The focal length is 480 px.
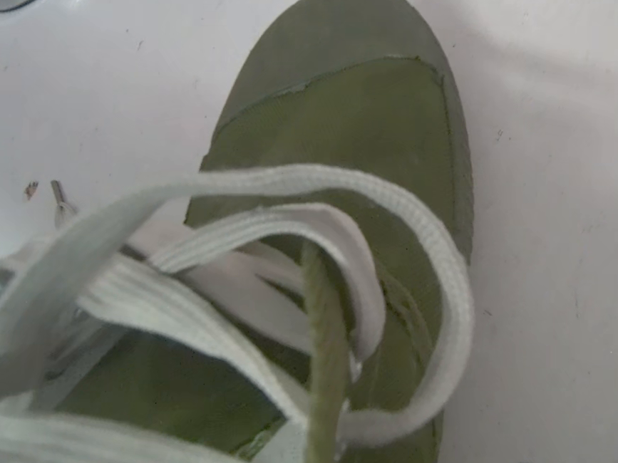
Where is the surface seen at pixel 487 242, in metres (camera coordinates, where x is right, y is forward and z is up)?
(0.058, 0.146, -0.003)

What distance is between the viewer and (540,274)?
0.448 ft

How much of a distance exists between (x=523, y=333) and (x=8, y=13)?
36.3cm

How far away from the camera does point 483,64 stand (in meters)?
0.162

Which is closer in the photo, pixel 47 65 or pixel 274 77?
pixel 274 77

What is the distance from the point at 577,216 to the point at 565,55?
2.07 inches

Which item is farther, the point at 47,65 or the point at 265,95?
the point at 47,65

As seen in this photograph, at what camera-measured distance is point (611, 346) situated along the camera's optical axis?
12.3cm

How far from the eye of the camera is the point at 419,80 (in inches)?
5.48

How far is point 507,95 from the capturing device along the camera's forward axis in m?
0.154

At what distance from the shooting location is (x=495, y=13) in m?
0.164

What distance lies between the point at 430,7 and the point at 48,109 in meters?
0.217

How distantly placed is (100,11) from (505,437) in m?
0.288

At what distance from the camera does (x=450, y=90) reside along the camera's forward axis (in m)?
0.145

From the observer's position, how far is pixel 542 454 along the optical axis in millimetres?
126

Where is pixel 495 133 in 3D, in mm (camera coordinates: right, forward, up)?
(64, 153, 31)

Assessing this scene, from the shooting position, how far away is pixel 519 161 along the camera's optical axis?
14.7 centimetres

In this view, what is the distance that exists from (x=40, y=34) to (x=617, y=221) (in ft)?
1.073

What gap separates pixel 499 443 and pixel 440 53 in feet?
0.373

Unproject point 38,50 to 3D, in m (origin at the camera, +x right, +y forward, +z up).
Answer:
(-0.156, 0.306, 0.101)

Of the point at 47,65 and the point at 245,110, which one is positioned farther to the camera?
the point at 47,65
